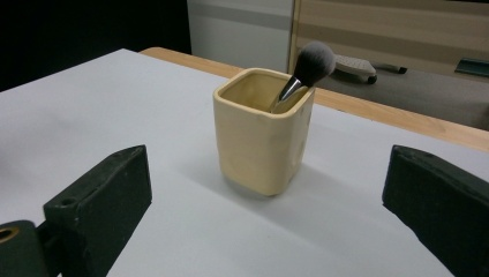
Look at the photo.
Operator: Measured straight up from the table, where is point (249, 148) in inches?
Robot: roughly 2.7 inches
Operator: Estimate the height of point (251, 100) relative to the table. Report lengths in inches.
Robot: roughly 2.9 inches
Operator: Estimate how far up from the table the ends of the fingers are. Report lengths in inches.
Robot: roughly 5.9 inches
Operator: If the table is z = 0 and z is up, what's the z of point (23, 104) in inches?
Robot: roughly 0.0 inches
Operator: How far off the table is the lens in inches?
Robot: roughly 8.9 inches
